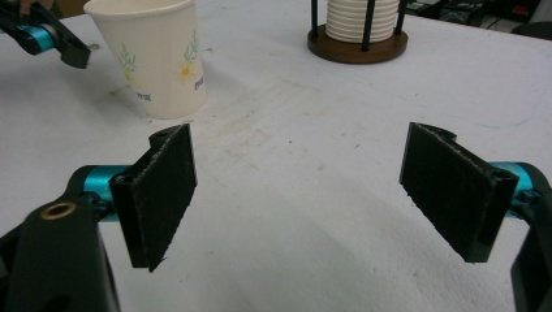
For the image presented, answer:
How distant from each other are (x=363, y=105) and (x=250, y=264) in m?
0.15

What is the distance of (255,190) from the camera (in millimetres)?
165

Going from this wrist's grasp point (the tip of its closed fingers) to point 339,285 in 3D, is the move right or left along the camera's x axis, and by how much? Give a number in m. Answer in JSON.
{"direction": "right", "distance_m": 0.019}

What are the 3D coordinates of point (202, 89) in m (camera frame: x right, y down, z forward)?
(-0.059, -0.054, 0.227)

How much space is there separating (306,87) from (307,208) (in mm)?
131

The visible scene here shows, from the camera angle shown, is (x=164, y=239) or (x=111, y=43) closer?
(x=164, y=239)

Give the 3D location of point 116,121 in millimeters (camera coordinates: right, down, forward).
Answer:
(-128, -27, 226)

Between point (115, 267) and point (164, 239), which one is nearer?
point (164, 239)

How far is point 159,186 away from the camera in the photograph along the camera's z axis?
0.08m

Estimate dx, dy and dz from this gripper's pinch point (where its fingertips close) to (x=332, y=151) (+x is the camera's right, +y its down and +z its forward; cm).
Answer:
(2.8, -0.9, 7.4)

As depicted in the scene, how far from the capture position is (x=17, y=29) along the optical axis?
0.585 ft

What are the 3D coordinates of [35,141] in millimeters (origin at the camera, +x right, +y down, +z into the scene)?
(-181, -11, 212)

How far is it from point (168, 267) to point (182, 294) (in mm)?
16

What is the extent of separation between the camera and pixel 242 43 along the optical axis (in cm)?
33.6

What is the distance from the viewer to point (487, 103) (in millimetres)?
218

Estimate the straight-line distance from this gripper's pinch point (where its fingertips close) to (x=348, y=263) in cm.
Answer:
5.2

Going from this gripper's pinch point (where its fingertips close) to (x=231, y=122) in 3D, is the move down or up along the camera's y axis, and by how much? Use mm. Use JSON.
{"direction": "up", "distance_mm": 31}

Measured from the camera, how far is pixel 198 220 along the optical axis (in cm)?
15.1

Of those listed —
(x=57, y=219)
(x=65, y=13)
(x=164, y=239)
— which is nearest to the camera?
(x=57, y=219)

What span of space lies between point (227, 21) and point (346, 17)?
0.644 ft

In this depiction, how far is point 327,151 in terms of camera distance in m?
0.19

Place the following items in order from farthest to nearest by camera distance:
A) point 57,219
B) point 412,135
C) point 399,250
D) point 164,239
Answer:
1. point 399,250
2. point 412,135
3. point 164,239
4. point 57,219

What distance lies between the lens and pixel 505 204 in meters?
0.07

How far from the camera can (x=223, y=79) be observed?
26.9 cm

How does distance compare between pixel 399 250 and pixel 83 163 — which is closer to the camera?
pixel 399 250

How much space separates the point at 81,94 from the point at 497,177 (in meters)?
0.31

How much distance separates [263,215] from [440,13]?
1657mm
